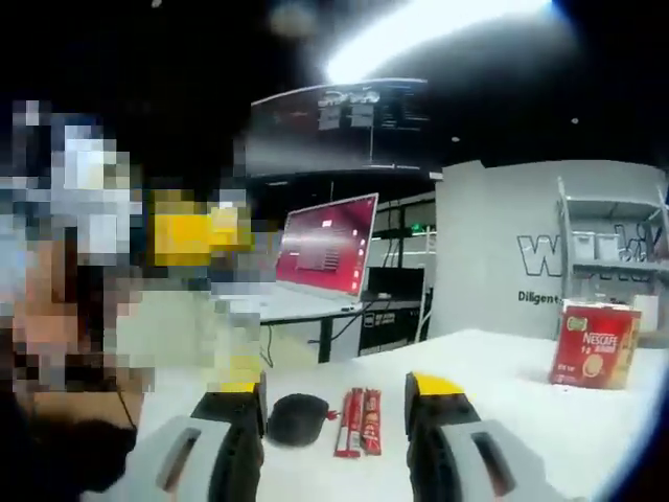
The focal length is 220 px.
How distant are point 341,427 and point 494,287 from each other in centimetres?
267.2

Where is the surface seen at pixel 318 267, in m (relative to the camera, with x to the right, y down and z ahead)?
(-0.046, -0.006, 0.540)

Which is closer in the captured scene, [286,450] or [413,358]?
[286,450]

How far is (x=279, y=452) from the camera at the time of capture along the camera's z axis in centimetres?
16.3

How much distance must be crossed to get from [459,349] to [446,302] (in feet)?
6.717

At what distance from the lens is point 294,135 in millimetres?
531

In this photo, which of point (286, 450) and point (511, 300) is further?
point (511, 300)

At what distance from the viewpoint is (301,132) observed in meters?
0.524

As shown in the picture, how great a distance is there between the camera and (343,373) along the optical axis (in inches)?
15.74

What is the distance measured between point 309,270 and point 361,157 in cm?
31.0

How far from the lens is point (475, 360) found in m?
0.477

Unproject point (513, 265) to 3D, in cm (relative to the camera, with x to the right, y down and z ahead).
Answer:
(204.9, -5.5, 195.9)

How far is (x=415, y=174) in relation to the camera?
442 mm

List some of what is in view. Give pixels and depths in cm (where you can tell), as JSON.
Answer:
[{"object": "red coffee box", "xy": [593, 344]}, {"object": "black cup", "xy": [298, 418], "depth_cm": 21.0}, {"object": "white counter", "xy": [502, 387], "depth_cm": 29.8}]

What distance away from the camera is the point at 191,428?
4.5 centimetres

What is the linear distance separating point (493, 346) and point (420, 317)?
5.850 feet

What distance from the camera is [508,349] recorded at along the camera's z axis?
21.34 inches

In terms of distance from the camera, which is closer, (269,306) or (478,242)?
(269,306)
